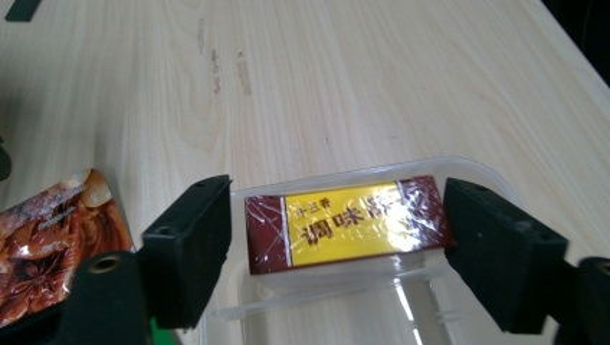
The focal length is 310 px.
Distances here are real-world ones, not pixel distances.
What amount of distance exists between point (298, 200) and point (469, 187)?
4.8 cm

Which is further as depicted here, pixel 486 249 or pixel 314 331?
pixel 314 331

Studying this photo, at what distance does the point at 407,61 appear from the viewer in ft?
0.94

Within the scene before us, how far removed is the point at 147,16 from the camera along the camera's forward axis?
30.2cm

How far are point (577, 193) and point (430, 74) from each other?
0.482 ft

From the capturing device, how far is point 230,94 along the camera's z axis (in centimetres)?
26.5

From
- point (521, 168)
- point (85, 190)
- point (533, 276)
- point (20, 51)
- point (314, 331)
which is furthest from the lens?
point (20, 51)

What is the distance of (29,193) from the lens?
224 mm

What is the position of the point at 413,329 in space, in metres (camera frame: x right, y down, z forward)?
(0.068, 0.096, 0.191)

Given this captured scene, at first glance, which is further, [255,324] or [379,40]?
[379,40]

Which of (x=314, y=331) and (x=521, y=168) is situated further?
(x=521, y=168)

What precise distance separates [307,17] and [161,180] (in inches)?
8.15

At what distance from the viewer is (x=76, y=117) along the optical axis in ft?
0.83

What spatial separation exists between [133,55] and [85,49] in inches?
1.80

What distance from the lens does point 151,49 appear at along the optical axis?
0.28 meters

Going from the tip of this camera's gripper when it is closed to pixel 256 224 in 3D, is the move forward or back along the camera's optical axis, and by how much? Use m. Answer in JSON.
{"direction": "back", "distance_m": 0.021}

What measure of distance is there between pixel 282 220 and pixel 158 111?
210 mm

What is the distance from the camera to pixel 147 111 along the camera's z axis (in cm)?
25.6

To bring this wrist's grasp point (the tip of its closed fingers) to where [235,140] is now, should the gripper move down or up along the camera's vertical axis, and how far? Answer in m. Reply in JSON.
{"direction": "up", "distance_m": 0.035}

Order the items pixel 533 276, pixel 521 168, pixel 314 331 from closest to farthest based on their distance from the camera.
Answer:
pixel 533 276, pixel 314 331, pixel 521 168

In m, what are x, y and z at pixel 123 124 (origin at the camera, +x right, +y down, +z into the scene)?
(-0.146, -0.040, 0.250)

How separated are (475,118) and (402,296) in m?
0.16

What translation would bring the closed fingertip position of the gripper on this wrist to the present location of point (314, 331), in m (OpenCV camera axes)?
(-0.003, 0.088, 0.078)

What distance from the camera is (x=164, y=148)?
0.792 feet

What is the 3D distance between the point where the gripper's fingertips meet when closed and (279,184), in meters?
0.12

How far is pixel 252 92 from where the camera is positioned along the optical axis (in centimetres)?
26.6

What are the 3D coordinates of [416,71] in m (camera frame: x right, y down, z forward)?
(0.101, -0.093, 0.281)
